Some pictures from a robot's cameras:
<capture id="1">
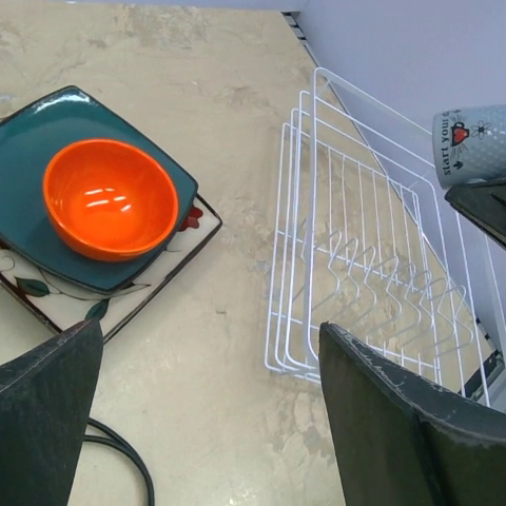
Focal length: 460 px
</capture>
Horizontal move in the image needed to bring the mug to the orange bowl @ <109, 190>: left.
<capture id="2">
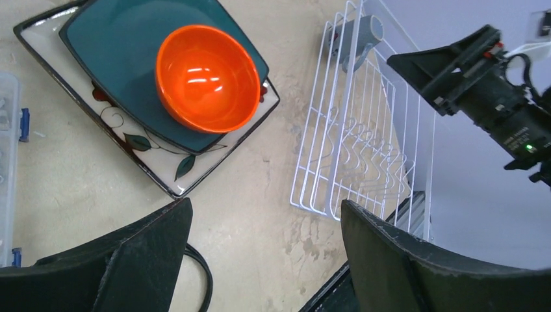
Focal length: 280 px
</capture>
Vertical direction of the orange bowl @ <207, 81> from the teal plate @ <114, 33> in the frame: down
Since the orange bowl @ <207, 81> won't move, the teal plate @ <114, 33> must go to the right in the image to meet it.
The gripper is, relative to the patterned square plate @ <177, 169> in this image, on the right.
